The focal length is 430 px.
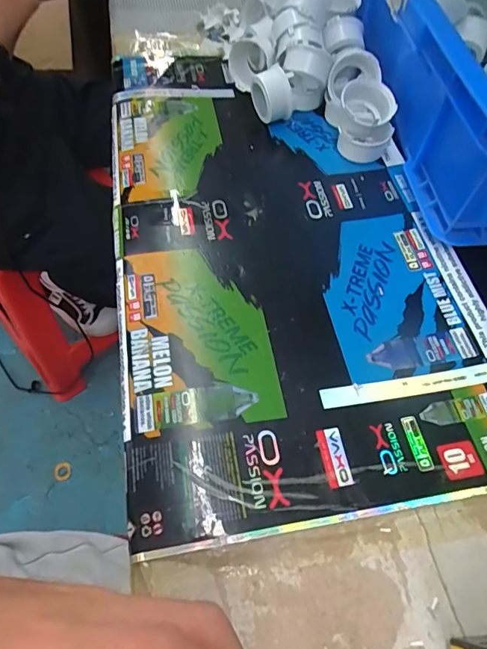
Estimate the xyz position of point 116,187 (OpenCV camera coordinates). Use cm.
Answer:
(-12.1, -13.1, 40.7)

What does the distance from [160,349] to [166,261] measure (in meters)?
0.08

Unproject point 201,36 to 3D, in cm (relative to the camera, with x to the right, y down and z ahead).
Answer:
(-5.6, -38.5, 56.6)

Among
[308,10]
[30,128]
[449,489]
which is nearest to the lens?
[449,489]

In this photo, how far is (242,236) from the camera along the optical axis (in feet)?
1.26

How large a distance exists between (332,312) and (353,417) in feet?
0.29

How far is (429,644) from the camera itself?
25.0cm

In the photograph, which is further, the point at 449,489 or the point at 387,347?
the point at 387,347

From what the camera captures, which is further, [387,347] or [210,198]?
[210,198]

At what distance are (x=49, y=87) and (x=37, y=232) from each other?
225 millimetres

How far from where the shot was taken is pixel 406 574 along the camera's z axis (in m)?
0.27

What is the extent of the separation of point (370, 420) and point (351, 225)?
18.4 centimetres

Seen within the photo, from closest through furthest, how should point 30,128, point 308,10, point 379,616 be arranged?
point 379,616 < point 308,10 < point 30,128

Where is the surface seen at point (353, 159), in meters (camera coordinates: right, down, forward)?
(0.114, -0.171, 0.443)

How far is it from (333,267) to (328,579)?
0.23m

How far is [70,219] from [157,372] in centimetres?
43.5

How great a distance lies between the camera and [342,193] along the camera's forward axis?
42.3cm

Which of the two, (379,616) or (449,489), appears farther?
(449,489)

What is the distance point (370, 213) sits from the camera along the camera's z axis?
0.41 metres

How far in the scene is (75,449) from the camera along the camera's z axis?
1.00 meters

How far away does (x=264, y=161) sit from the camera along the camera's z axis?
0.45 m

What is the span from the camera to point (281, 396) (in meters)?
0.31

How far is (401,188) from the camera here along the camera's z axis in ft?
1.40
